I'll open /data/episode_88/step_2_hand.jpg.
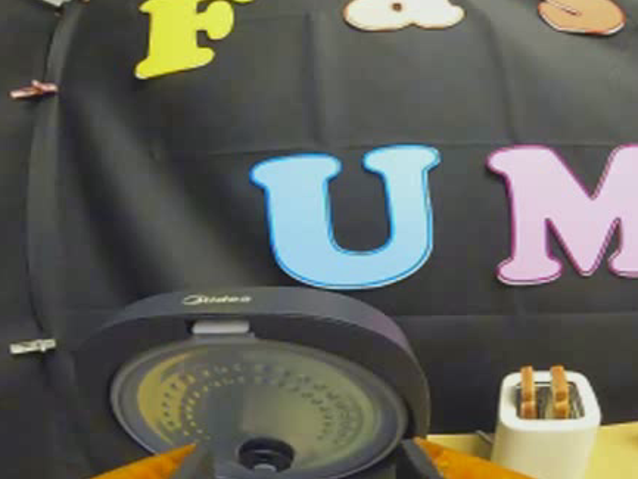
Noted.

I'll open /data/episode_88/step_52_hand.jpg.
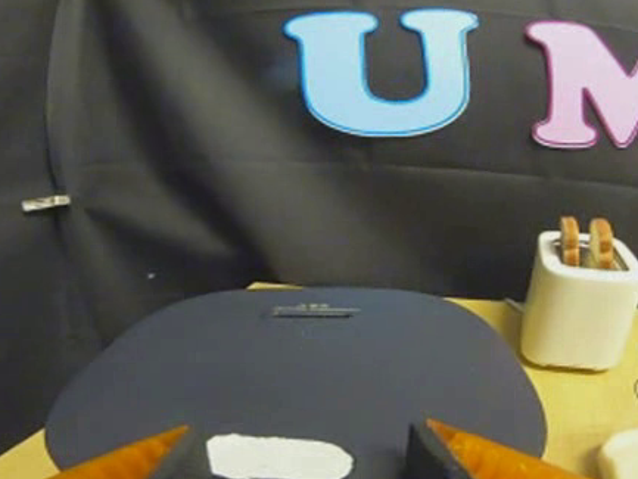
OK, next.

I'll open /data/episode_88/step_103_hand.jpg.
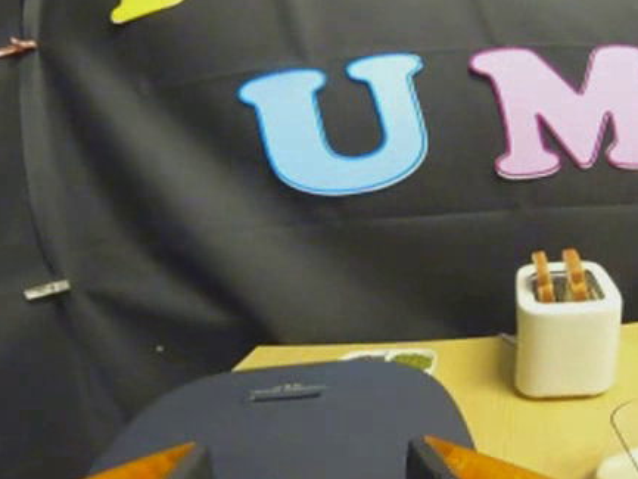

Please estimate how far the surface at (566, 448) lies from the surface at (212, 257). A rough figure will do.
Roughly 680 mm.
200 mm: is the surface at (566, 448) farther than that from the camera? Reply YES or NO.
YES
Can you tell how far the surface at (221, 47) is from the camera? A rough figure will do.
It's roughly 806 mm from the lens.
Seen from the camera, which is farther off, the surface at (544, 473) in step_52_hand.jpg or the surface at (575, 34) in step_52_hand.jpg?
The surface at (575, 34) in step_52_hand.jpg is further.
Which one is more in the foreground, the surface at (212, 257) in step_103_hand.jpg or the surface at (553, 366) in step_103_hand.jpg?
The surface at (553, 366) in step_103_hand.jpg, I think.
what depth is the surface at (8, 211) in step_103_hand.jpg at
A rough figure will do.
Around 850 mm.
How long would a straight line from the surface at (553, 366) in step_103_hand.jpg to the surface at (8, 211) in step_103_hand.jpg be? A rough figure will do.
Approximately 1041 mm.
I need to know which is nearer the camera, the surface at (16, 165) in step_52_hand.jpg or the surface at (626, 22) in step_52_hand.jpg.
The surface at (626, 22) in step_52_hand.jpg.
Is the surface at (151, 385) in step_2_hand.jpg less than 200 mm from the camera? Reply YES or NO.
NO
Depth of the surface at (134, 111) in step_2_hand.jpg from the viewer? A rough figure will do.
Looks like 888 mm.
